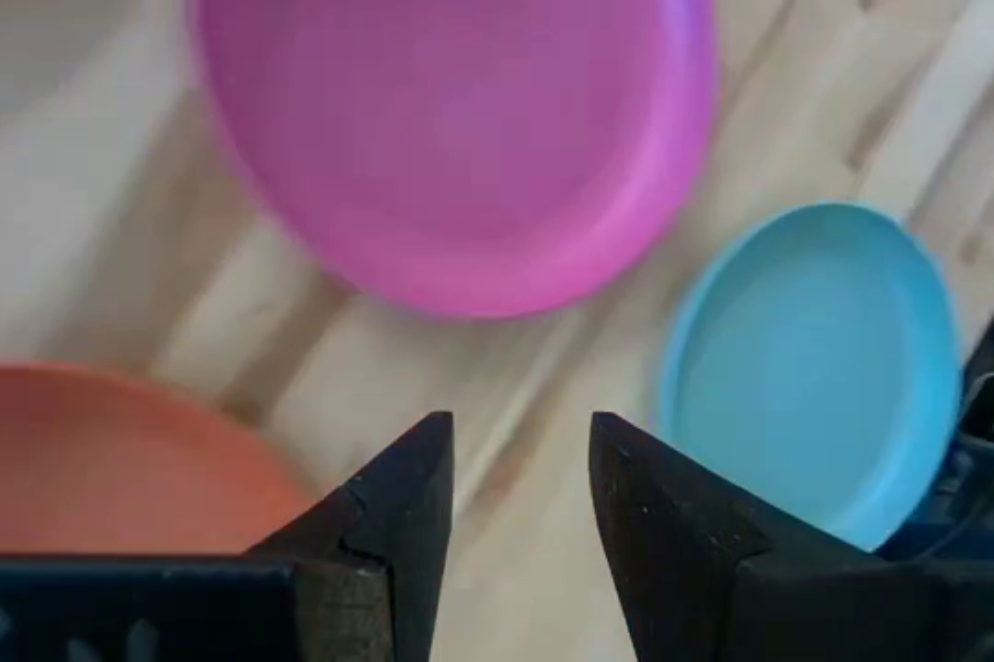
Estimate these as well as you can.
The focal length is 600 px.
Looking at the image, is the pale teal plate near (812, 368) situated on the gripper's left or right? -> Right.
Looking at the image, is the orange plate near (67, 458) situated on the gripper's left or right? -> Left.
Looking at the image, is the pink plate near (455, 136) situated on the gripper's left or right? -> Left.
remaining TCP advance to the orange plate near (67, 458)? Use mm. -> Around 76 millimeters forward.
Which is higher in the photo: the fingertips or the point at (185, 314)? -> The point at (185, 314) is higher in the photo.
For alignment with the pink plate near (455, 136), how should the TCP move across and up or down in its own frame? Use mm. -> The alignment correction needed for the pink plate near (455, 136) in the tool frame is 18 millimeters left and 49 millimeters up.
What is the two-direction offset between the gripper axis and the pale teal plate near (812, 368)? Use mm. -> It's 164 millimeters right and 65 millimeters down in the gripper's frame.
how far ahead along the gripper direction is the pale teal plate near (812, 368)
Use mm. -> That'd be 188 millimeters.
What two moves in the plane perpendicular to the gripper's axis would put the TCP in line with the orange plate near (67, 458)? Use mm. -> The sideways and vertical offset from the gripper's axis to the orange plate near (67, 458) is 148 millimeters left and 52 millimeters down.
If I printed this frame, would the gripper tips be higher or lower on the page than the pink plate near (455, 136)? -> In the frame, the gripper tips appear lower than the pink plate near (455, 136).
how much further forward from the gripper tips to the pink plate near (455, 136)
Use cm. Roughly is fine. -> I'd say 15 centimeters.
